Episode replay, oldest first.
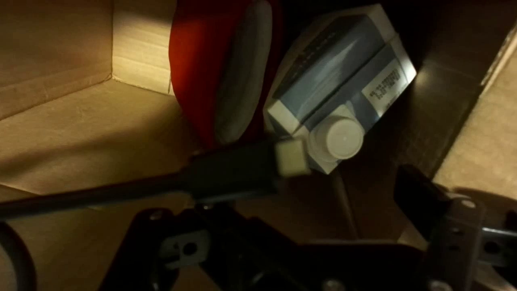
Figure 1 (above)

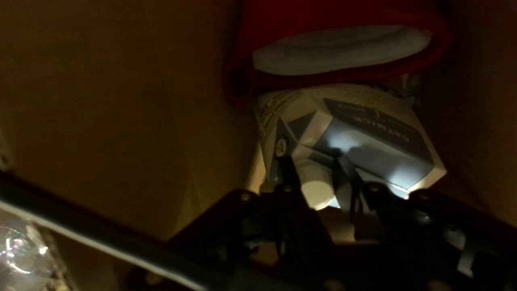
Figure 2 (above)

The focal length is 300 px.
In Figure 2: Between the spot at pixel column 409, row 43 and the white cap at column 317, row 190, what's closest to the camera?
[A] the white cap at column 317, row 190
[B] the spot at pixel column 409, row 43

[A]

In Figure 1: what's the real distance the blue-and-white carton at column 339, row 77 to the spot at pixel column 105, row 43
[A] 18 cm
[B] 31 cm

[B]

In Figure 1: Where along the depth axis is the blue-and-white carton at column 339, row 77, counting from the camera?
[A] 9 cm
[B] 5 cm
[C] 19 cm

[C]

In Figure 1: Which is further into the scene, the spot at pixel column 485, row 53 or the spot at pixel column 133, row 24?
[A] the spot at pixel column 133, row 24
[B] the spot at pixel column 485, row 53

[A]

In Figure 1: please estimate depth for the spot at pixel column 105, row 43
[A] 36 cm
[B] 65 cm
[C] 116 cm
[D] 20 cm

[A]

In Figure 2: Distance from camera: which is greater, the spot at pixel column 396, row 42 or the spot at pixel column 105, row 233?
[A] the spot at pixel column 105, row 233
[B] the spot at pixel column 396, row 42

[B]

